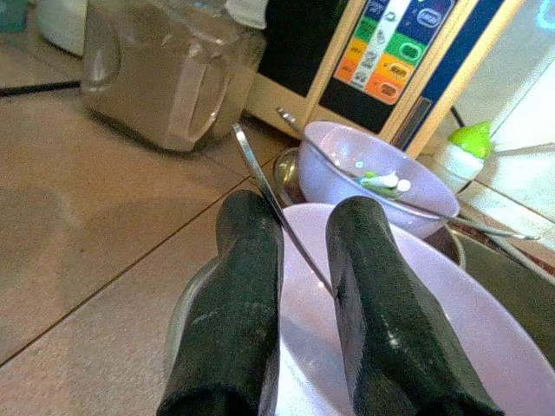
### Give the 3D distance separating the spot at pixel [136, 199] and the spot at pixel [538, 192]. No need to be exact. Tell me briefly.
Around 512 mm, point to point.

### Judging by depth only, is the spot at pixel [172, 171] nearer to the viewer than the spot at pixel [538, 192]?
Yes

### Quick one: depth of the spot at pixel [525, 367]? No need to be exact. Tell me briefly.
Roughly 157 mm.

### How far is the spot at pixel [141, 123] from me, looking through this camera? No need to be exact. Tell me briefly.
Approximately 272 mm.

